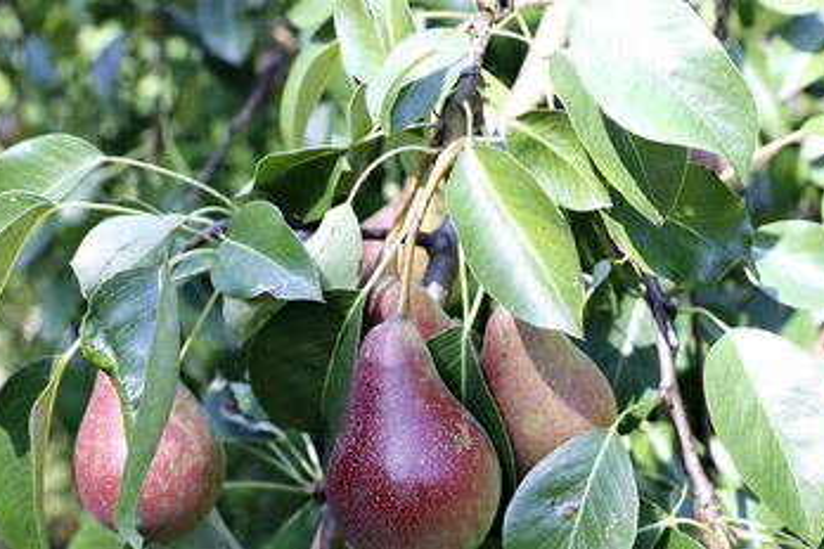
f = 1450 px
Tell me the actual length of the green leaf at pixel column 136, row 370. Based on the photo, the length of the green leaf at pixel column 136, row 370 is estimated at 9.4 cm.
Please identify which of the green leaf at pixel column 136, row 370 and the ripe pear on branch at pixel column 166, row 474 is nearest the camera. In this photo, of the green leaf at pixel column 136, row 370 and the ripe pear on branch at pixel column 166, row 474, the one closer to the camera is the green leaf.
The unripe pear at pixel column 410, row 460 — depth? The z-distance from the camera to the unripe pear at pixel column 410, row 460 is 52.0 cm.
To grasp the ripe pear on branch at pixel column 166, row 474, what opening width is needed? Width-wise, the ripe pear on branch at pixel column 166, row 474 comes in at 6.0 cm.
